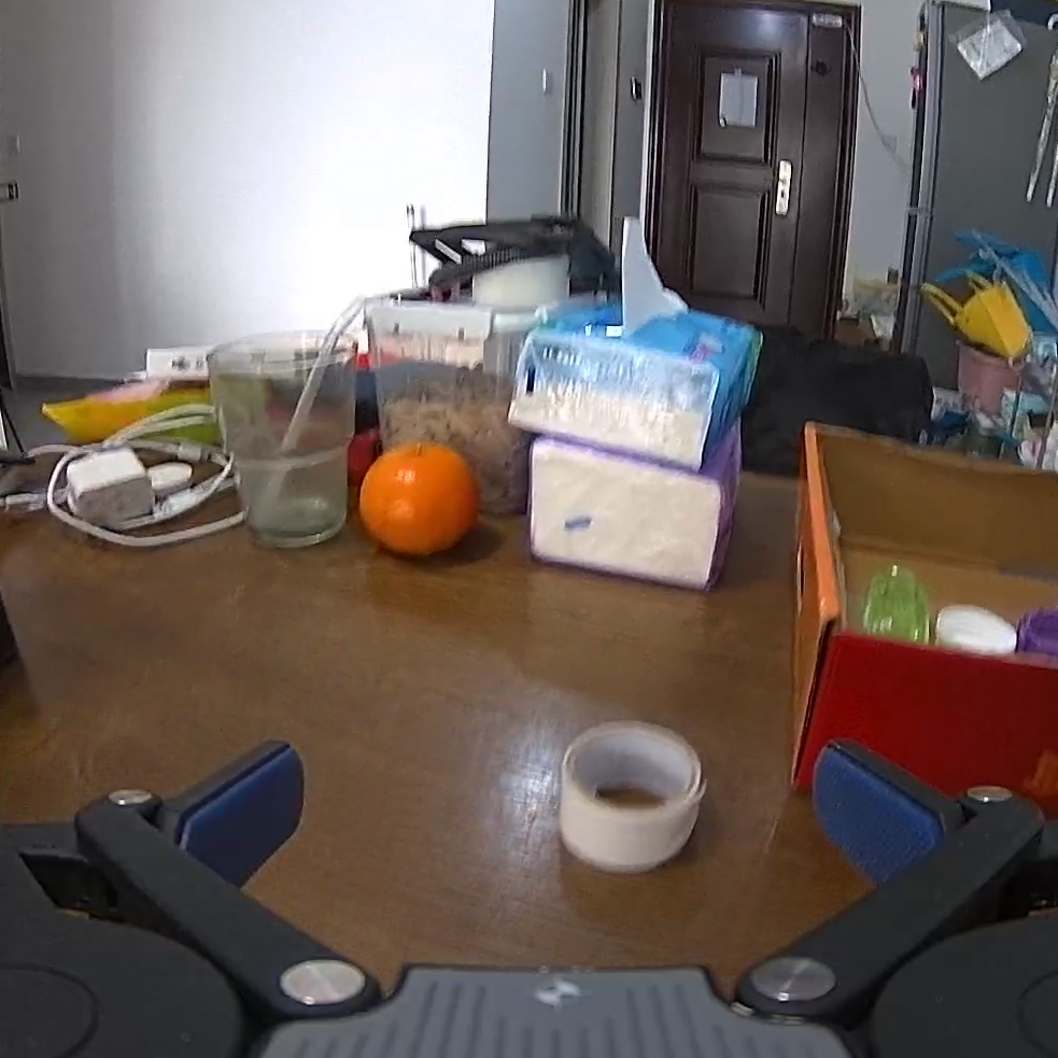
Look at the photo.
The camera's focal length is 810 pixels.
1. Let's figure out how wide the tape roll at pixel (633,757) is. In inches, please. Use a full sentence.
The width of the tape roll at pixel (633,757) is 1.7 in.
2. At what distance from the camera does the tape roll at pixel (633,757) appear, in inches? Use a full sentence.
The z-distance from the camera to the tape roll at pixel (633,757) is 10.4 in.
